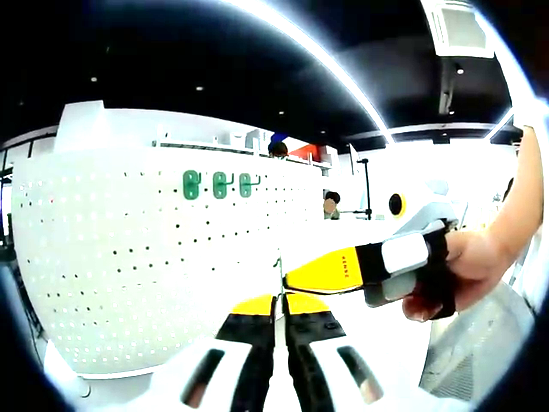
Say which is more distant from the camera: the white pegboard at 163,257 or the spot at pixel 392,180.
spot at pixel 392,180
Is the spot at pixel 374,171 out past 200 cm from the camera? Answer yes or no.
Yes
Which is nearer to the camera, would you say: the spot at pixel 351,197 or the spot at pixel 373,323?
spot at pixel 373,323
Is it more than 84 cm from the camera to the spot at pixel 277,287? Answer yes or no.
No
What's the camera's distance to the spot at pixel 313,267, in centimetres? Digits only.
10.7
